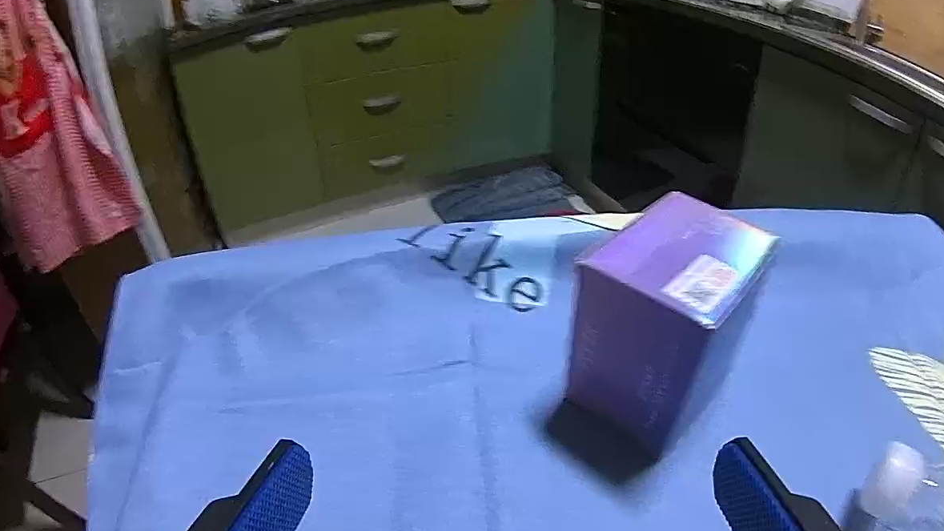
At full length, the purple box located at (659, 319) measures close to 4.0 inches.
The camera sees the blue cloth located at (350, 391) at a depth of 8.7 inches.
